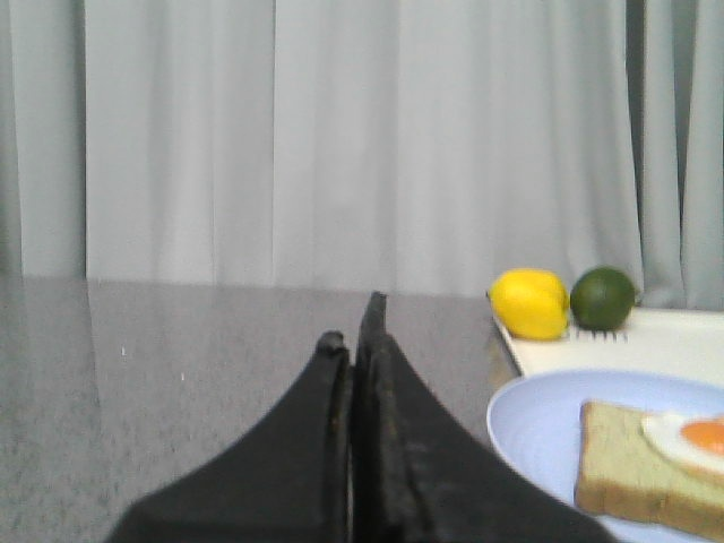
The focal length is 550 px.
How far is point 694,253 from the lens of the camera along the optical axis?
2.509 feet

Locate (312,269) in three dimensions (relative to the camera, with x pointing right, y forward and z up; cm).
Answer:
(-7.4, 81.5, -3.4)

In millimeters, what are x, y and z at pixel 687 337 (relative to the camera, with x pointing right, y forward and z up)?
(357, 616, -101)

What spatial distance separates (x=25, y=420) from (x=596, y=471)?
385mm

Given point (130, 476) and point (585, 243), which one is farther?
point (585, 243)

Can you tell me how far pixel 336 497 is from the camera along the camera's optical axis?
6.4 cm

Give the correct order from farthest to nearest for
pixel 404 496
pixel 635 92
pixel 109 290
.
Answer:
pixel 109 290 → pixel 635 92 → pixel 404 496

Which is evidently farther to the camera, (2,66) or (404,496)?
(2,66)

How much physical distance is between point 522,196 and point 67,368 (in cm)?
58.4

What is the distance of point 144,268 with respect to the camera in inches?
33.14

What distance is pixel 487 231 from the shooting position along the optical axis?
0.787 m

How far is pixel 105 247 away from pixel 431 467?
87.0cm

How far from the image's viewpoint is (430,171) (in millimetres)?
779

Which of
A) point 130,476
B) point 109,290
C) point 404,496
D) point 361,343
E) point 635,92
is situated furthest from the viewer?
point 109,290

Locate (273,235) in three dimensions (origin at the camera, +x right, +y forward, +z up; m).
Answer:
(-0.131, 0.812, 0.015)

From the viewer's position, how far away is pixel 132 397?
445mm

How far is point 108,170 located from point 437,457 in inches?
33.45

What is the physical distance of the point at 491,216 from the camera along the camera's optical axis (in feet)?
2.565

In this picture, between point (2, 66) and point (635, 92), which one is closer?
point (635, 92)

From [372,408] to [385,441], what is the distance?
14mm

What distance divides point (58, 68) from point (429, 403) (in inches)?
34.66

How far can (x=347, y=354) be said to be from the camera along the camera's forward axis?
110 mm

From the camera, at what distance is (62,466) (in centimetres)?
34.4
